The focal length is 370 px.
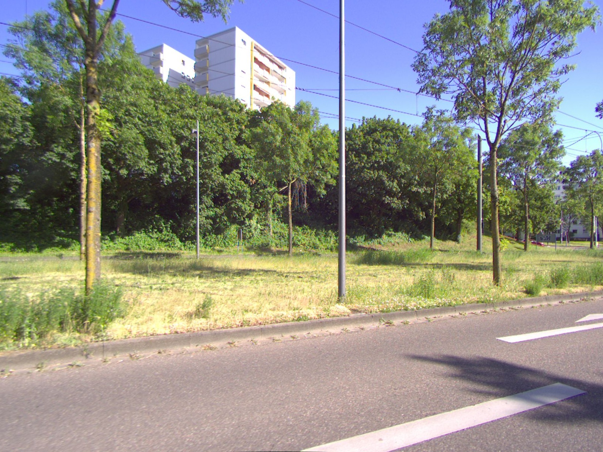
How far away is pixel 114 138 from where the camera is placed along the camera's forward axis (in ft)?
62.6

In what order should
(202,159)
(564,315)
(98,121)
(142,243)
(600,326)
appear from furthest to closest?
1. (202,159)
2. (142,243)
3. (564,315)
4. (600,326)
5. (98,121)

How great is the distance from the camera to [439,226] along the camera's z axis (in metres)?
47.6

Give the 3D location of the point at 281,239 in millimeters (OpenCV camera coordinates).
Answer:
(-1735, 1076, 31209)

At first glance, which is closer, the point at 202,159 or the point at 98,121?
the point at 98,121

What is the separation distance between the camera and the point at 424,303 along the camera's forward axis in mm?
6914

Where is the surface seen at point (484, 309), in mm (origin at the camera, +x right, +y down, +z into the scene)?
(3465, 1525, 7221)

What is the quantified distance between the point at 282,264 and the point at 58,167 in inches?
602

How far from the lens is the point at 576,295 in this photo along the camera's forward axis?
9.18m

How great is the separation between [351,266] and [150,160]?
1429 centimetres

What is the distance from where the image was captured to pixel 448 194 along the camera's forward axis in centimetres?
4112

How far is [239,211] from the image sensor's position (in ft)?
91.8

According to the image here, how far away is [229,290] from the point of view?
23.5 ft

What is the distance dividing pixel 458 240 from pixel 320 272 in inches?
1485

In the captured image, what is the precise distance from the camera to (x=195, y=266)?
1238cm

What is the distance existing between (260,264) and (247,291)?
20.4ft

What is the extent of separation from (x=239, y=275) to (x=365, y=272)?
3.90 metres

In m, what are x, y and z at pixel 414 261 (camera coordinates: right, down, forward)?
(4.92, 1.49, 16.45)

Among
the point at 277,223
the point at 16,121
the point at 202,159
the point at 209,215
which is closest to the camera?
the point at 16,121

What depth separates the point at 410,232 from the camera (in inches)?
1660

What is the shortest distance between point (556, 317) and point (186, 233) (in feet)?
80.7

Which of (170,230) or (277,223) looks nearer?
(170,230)

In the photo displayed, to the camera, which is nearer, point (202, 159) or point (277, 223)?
point (202, 159)
